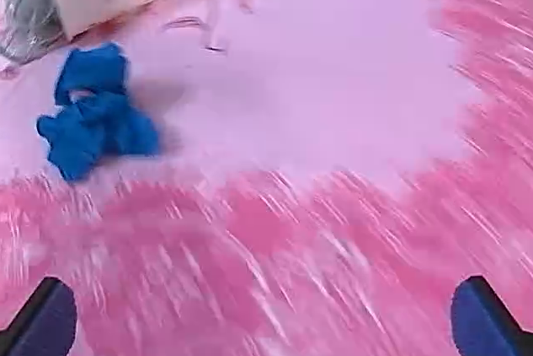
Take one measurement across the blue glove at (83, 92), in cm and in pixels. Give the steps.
Real size ≈ 6.7 cm
Edge pixels: (69, 53), (108, 160)
Size in the image = √((108 − 69)² + (160 − 53)²) = 114 px
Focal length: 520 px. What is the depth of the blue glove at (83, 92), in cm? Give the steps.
Distance = focal length × real size ÷ size in the image = 520 × 6.7 ÷ 114 = 30.6 cm
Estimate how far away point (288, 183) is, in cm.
25.8
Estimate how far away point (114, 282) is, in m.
0.233
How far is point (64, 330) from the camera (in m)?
0.104
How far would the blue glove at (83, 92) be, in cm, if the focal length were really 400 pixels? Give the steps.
Distance = focal length × real size ÷ size in the image = 400 × 6.7 ÷ 114 = 23.5 cm
